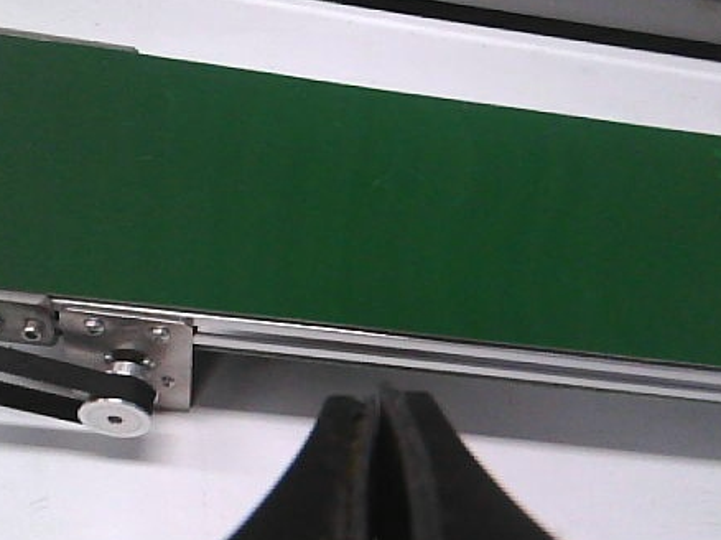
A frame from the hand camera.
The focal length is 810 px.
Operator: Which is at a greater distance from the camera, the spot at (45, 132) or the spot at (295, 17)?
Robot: the spot at (295, 17)
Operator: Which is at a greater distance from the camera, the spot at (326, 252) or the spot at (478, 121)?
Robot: the spot at (478, 121)
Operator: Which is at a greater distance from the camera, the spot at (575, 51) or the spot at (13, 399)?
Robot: the spot at (575, 51)
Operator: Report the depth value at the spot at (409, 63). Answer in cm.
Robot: ~54.5 cm
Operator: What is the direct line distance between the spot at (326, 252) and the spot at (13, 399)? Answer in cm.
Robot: ~13.5 cm
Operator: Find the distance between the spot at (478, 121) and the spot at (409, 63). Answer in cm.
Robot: ~15.5 cm
